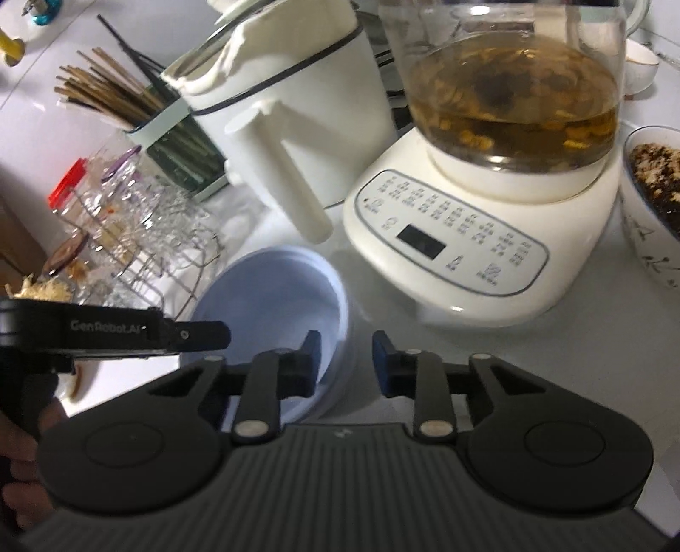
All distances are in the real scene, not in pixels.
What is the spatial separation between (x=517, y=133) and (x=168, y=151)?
36.5 cm

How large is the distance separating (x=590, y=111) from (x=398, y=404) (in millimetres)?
195

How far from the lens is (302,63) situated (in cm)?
17.6

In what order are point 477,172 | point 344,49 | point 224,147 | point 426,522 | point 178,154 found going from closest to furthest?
point 426,522 < point 477,172 < point 344,49 < point 224,147 < point 178,154

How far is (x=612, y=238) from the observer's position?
0.534 ft

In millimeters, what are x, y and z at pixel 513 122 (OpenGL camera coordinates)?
(86, 73, -133)

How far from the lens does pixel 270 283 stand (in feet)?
0.64

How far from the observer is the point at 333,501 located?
0.126 ft

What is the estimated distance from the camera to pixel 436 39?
0.397 feet

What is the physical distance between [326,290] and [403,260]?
0.05m

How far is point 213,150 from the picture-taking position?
353 millimetres

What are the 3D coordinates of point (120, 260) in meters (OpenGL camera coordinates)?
(-0.188, 0.003, -0.216)

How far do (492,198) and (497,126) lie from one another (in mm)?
50

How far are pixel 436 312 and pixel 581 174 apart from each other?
0.415 feet

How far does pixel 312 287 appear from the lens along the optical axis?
0.622ft

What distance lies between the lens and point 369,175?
0.23 m

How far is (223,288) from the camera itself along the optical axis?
0.19m

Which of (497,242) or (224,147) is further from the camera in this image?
(224,147)

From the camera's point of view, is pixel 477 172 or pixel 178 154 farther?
pixel 178 154

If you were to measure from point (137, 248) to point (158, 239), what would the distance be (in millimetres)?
22

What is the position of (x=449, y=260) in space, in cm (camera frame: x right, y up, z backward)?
(5.8, 0.2, -16.8)

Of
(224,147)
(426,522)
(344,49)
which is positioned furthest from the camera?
(224,147)

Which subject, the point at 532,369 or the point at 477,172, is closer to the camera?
the point at 532,369
